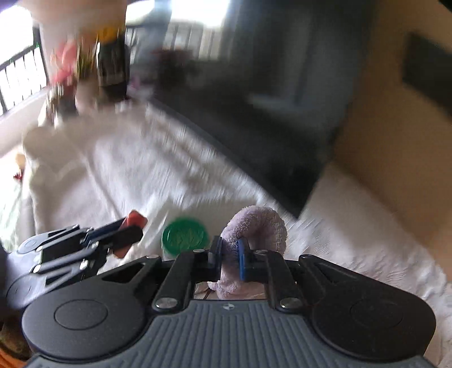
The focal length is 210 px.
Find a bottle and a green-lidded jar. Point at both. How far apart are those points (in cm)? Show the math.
Bottle: at (110, 59), depth: about 62.8 cm
Green-lidded jar: at (185, 236), depth: about 29.4 cm
Gap across the image: about 73.9 cm
Depth gap = 62.8 - 29.4 = 33.4 cm
Straight-line distance = sqrt(gap across the image^2 + depth gap^2) = sqrt(73.9^2 + 33.4^2) = 81.1 cm
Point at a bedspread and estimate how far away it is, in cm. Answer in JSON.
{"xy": [141, 181], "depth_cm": 42.4}
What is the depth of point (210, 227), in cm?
37.4
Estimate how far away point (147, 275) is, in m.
0.071
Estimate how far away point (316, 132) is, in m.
0.225
